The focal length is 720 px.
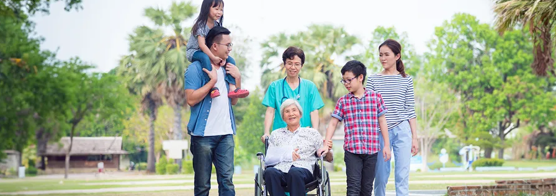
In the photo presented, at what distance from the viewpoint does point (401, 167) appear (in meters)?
6.29

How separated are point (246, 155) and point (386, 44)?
1788 inches

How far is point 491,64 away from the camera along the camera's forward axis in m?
44.0

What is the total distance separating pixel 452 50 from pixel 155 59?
17955 mm

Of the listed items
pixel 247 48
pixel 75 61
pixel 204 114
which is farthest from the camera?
pixel 247 48

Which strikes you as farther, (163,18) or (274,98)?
(163,18)

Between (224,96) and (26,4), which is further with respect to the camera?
(26,4)

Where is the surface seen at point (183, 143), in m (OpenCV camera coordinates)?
(-5.28, 2.55, 40.52)

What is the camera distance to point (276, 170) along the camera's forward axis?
5772mm

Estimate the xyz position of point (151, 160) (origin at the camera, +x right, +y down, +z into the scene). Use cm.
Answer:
(-814, 407, 4690)

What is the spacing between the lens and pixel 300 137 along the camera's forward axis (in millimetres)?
5986

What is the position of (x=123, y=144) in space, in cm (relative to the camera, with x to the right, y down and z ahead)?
(-1205, 366, 5673)

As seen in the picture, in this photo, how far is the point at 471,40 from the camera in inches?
1780

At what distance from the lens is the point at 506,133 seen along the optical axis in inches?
1863

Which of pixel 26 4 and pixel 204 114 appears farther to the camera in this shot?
pixel 26 4

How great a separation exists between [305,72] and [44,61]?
1533cm

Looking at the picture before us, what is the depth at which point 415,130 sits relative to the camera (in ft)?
20.7

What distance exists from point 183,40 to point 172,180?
43.5ft

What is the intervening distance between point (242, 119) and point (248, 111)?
4.17 metres

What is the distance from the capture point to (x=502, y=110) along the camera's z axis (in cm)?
4353

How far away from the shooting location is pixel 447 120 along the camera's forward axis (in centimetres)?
4337

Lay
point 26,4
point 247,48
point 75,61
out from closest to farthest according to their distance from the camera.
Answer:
point 26,4 → point 75,61 → point 247,48

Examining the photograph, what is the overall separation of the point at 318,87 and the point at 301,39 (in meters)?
4.23
